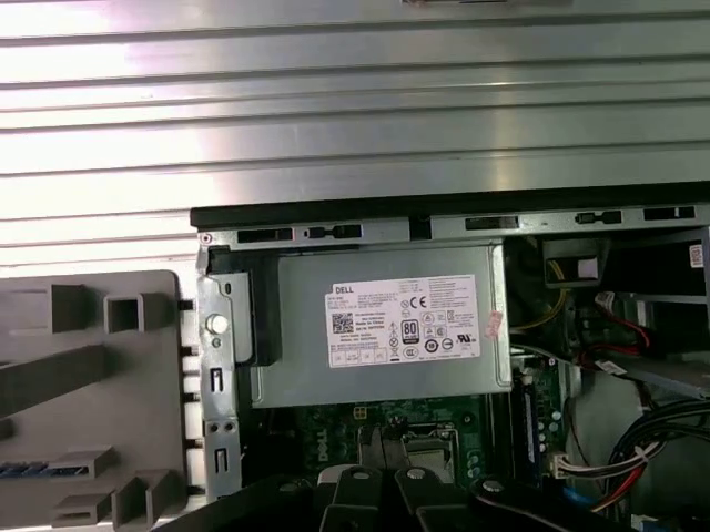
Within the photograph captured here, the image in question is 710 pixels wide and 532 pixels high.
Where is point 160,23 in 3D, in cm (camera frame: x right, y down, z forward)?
(-17.0, -21.8, 38.2)

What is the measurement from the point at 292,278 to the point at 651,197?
185 millimetres

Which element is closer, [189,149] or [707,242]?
[707,242]

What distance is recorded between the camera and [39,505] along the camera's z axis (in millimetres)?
364

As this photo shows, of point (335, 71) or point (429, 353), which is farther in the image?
point (335, 71)

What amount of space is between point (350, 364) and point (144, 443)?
0.246m

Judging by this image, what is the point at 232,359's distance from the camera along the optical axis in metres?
0.209

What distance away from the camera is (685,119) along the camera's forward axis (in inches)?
15.36

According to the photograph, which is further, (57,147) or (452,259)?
(57,147)

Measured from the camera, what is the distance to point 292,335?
0.732 feet

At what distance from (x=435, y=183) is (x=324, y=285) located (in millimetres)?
201

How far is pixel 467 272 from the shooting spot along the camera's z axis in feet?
0.741

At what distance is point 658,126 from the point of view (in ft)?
1.279

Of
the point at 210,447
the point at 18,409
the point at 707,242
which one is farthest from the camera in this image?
the point at 18,409

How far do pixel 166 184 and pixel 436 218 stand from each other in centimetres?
26.4

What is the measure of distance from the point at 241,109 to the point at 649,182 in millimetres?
367

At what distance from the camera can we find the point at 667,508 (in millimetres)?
385

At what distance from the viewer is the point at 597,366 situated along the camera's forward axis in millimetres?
343

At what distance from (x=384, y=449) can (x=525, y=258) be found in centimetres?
28.3

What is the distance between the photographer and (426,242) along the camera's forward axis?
0.221 m

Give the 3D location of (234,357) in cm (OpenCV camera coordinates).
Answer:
(-5.7, 4.1, 21.0)

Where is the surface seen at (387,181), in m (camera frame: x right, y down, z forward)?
(0.030, -0.079, 0.384)

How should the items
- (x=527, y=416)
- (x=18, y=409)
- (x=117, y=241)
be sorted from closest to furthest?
(x=18, y=409), (x=527, y=416), (x=117, y=241)
